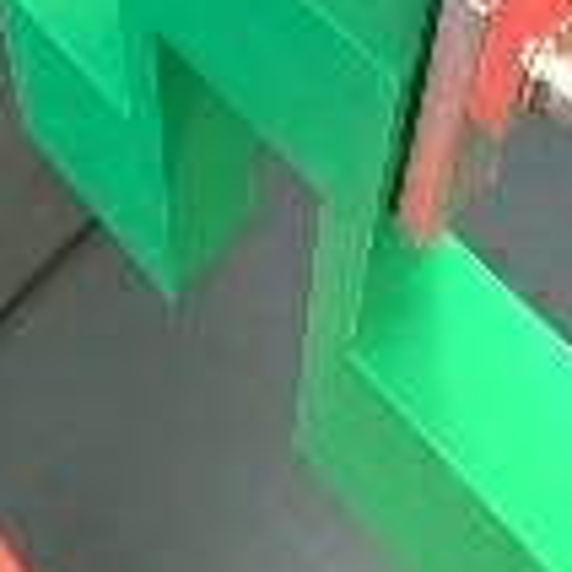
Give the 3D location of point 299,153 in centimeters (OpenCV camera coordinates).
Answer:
(0.2, -1.8, 15.1)

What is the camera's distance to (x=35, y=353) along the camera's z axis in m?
0.409

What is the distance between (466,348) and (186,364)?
25.2 centimetres

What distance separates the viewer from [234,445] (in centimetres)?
39.8

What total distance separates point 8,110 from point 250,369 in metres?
0.152

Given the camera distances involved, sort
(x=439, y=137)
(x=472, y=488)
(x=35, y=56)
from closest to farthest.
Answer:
(x=439, y=137)
(x=472, y=488)
(x=35, y=56)

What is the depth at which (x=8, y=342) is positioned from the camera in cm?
41.1

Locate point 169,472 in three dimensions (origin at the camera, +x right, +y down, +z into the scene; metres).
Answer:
(-0.054, 0.064, 0.390)

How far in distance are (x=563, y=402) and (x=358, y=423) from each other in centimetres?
4.2

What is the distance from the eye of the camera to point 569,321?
444 millimetres

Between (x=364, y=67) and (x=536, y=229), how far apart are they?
0.362 metres

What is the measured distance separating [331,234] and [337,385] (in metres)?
0.038

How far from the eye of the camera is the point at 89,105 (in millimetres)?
210

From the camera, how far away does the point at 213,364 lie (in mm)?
415

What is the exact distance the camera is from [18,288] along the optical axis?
41.4 centimetres

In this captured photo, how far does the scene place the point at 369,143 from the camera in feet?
0.439

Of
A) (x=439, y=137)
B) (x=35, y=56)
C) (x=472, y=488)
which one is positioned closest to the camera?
(x=439, y=137)

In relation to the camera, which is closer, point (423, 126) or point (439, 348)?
point (423, 126)

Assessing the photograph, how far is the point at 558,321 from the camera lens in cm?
44.3

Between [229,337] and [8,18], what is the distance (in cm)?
21.7

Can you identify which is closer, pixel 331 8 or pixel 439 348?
pixel 331 8

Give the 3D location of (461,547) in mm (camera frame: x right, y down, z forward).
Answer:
(36, 40, 179)

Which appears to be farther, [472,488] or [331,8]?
[472,488]
